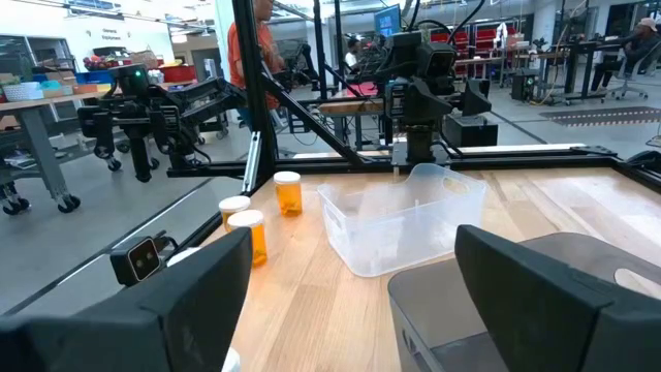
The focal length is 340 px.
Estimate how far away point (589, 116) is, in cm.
350.5
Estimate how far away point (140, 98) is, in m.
0.810
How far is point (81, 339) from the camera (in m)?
0.041
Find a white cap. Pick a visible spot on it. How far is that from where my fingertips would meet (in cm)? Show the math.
Where the fingertips would meet: pixel (362, 243), depth ≈ 10.9 cm
White cap: pixel (232, 205), depth ≈ 47.1 cm
Forward = object depth − fingertip depth = 47.1 − 10.9 = 36.2 cm
Right of the fingertips ≈ -14.7 cm
Down from the fingertips ≈ 0.7 cm
Distance = √(forward² + right² + down²) = √(36.2² + (-14.7)² + 0.7²) = 39.1 cm
